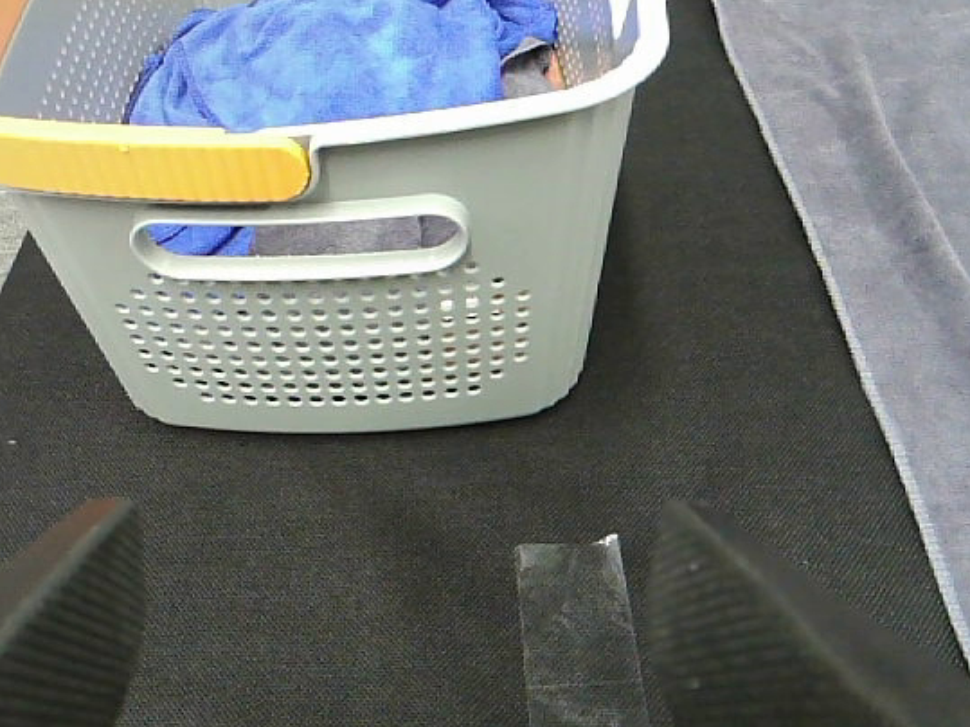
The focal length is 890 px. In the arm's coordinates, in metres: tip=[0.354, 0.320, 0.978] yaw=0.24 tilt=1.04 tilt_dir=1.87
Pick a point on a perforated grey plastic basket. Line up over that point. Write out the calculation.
Perforated grey plastic basket: pixel (351, 337)
Going straight down, the gripper lands: below the image
Error right in the image ~ -0.031 m
Error up in the image ~ 0.175 m
Image right, in the arm's axes = (cos(yaw), sin(yaw)) = (cos(0.24), sin(0.24)) = (0.971, 0.238)
Image up, in the arm's axes = (-sin(yaw), cos(yaw)) = (-0.238, 0.971)
Move = error right * image right + error up * image up = -0.031 * (0.971, 0.238) + 0.175 * (-0.238, 0.971) = (-0.072, 0.163) m
New position = tip + move = (0.354, 0.320) + (-0.072, 0.163) = (0.282, 0.483) m
Length of the move = sqrt((-0.072)**2 + 0.163**2) = 0.178 m
Lined up before the move (within 0.02 m)? 0.178 >= 0.02, so no
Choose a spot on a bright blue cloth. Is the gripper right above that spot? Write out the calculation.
Bright blue cloth: pixel (333, 47)
Going straight down, the gripper lands: below the image
Error right in the image ~ -0.047 m
Error up in the image ~ 0.376 m
Image right, in the arm's axes = (cos(yaw), sin(yaw)) = (cos(0.24), sin(0.24)) = (0.971, 0.238)
Image up, in the arm's axes = (-sin(yaw), cos(yaw)) = (-0.238, 0.971)
Move = error right * image right + error up * image up = -0.047 * (0.971, 0.238) + 0.376 * (-0.238, 0.971) = (-0.135, 0.354) m
New position = tip + move = (0.354, 0.320) + (-0.135, 0.354) = (0.219, 0.674) m
Length of the move = sqrt((-0.135)**2 + 0.354**2) = 0.379 m
Lined up (within 0.02 m)? 0.379 >= 0.02, so no
